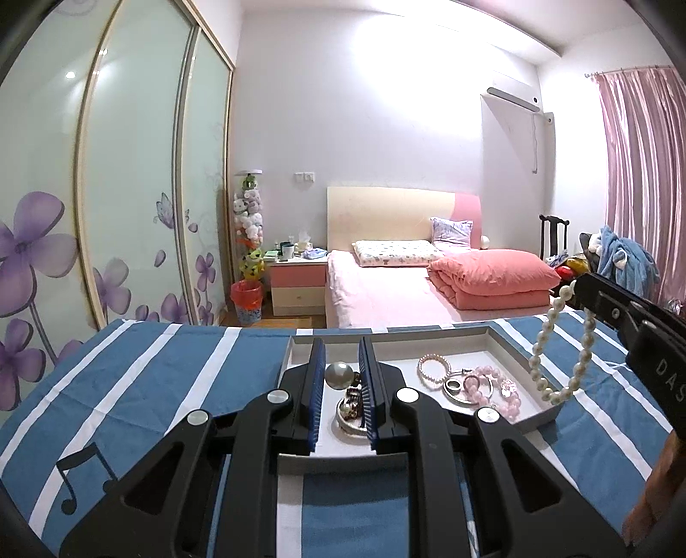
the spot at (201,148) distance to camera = 4.8 ft.
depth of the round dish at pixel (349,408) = 0.9 ft.
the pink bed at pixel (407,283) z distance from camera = 5.1 ft.
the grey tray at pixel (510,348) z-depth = 1.1 ft.
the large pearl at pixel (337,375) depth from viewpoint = 0.4 ft.
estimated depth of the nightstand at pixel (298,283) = 6.6 ft.
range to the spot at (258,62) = 5.6 ft.
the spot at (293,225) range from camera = 7.2 ft.
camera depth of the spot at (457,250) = 6.6 ft.
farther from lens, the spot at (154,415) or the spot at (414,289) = The spot at (414,289).
